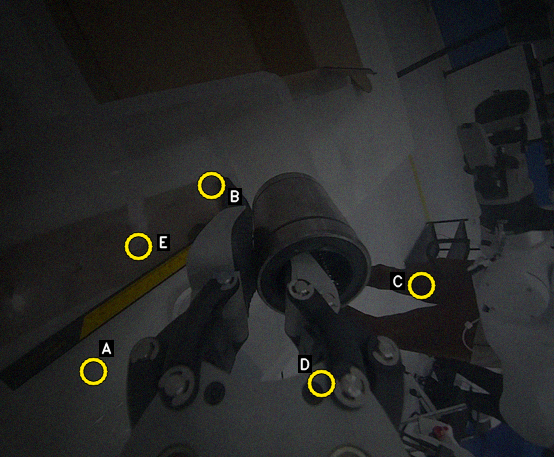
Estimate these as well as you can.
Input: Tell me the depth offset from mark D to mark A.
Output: With mark D set to zero depth, mark A sits at 106 mm.
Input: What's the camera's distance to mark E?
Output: Mark E has a depth from the camera of 193 mm.
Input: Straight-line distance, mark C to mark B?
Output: The real-world distance between mark C and mark B is approximately 1110 mm.
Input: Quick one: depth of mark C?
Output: Mark C sits 1048 mm from the camera.
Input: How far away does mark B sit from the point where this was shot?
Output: The distance from the camera to mark B is 240 mm.
